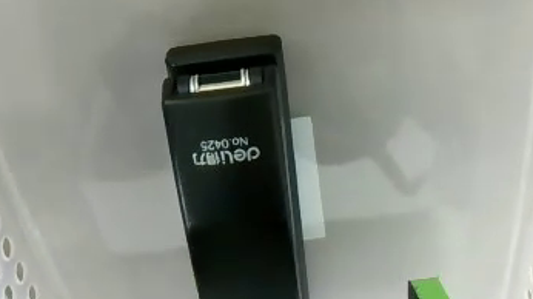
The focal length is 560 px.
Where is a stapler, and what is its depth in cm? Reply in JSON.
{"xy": [242, 238], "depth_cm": 14.0}
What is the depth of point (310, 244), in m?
0.199
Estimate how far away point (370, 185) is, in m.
0.185
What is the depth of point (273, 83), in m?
0.129
